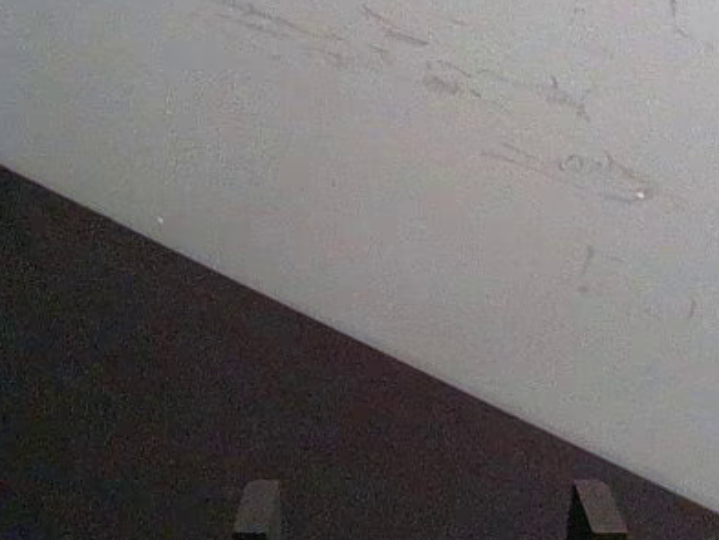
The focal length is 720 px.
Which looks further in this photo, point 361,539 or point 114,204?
point 114,204

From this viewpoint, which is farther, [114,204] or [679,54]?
[114,204]

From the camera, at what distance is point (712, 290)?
38.5cm

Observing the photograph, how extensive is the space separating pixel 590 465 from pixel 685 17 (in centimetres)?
25.2

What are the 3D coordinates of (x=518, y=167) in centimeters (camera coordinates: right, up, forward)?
(8.8, 5.6, 39.4)

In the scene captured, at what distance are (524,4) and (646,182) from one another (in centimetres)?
11.3

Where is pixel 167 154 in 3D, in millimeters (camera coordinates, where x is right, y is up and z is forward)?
(-121, 73, 461)

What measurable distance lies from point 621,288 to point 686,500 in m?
0.139

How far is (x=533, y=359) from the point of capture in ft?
1.418

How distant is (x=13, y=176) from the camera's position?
1.574 feet

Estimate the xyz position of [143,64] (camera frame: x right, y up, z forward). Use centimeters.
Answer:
(-13.1, 12.5, 44.4)

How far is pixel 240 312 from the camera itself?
0.434 metres

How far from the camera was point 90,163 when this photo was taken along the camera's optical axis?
1.576ft

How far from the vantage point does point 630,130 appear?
36.9 centimetres

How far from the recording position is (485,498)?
1.234 feet

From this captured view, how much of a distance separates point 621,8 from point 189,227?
28.8 centimetres

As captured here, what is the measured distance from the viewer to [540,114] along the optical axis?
1.249ft

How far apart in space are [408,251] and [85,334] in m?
0.186

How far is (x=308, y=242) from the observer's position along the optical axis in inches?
17.74

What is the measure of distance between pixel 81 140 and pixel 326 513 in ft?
0.960

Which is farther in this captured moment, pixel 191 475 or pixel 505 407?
pixel 505 407
